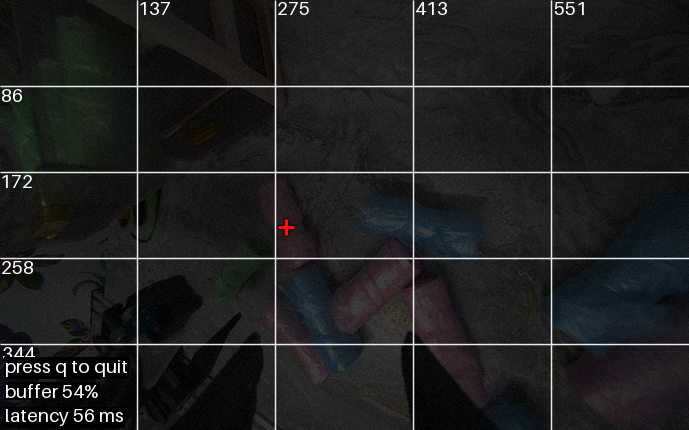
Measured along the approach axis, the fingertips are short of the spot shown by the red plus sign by 179 mm.
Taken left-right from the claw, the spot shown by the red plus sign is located 57 mm to the left.
